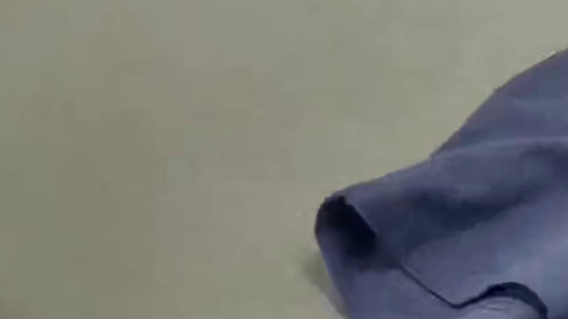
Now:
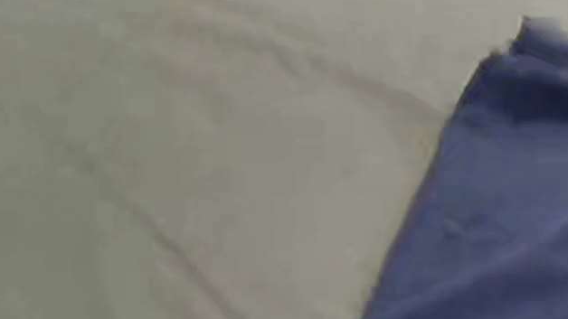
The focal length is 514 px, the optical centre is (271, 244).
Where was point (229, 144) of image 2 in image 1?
out of view
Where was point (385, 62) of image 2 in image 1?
[140, 305]
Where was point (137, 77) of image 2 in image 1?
out of view
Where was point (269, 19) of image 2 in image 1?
[16, 234]
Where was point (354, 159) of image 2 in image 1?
out of view
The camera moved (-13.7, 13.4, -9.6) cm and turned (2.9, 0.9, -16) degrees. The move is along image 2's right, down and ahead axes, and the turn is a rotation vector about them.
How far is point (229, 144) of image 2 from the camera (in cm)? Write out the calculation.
Same point in image 1: out of view, so can't triangulate
Depth ≈ 23.8 cm
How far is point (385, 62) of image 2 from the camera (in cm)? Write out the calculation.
Same point in image 1: (140, 305)
Lens distortion: too large to triangulate
Depth ≈ 30.6 cm
